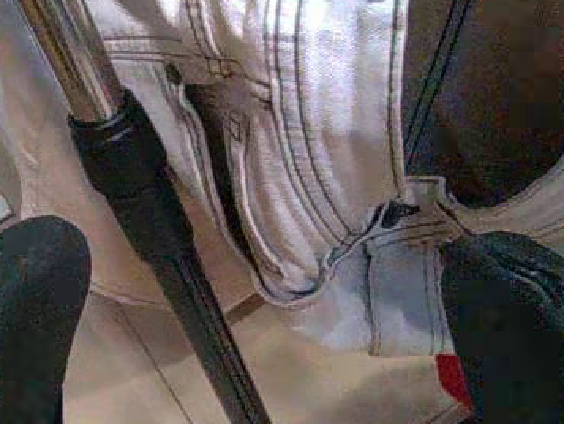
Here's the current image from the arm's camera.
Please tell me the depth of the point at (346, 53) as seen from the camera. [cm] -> 18.1 cm.
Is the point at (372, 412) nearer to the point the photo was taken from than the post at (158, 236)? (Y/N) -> N.
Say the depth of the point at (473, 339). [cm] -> 9.6 cm.
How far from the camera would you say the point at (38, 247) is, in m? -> 0.085 m.
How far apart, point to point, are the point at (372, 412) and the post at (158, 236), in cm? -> 73.2 cm.
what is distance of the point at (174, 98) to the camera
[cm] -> 21.3 cm.
